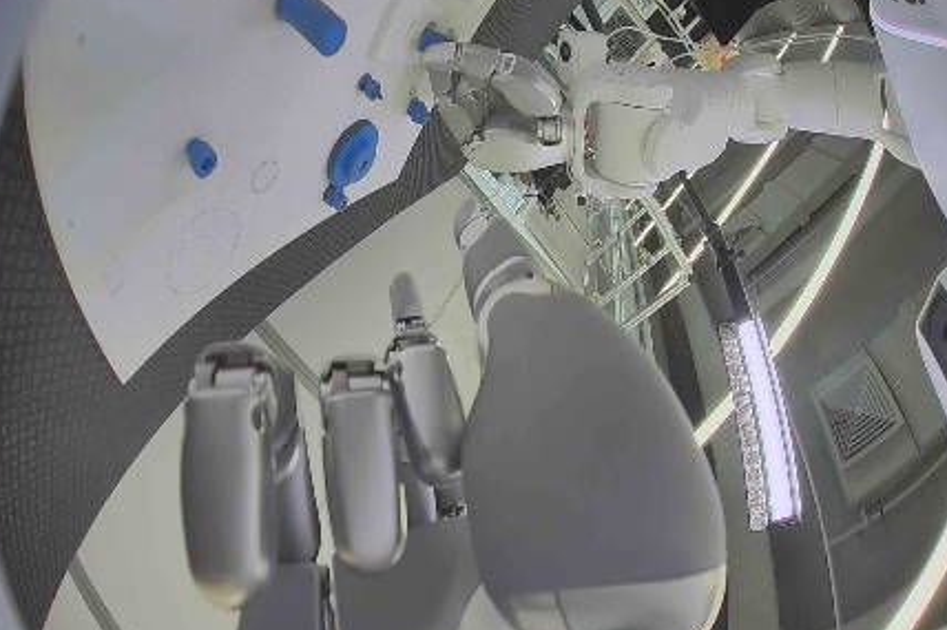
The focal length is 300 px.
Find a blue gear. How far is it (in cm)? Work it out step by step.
Pixel: (352, 155)
Endpoints: (324, 198), (373, 125)
Size in pixels = √((373 - 324)² + (198 - 125)²) = 88 px
Real size ≈ 8.0 cm
Depth = focal length × real size / size in pixels = 300 × 8.0 / 88 = 27.3 cm
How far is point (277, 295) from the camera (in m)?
0.33
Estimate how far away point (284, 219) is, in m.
0.24
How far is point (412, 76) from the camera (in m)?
0.26
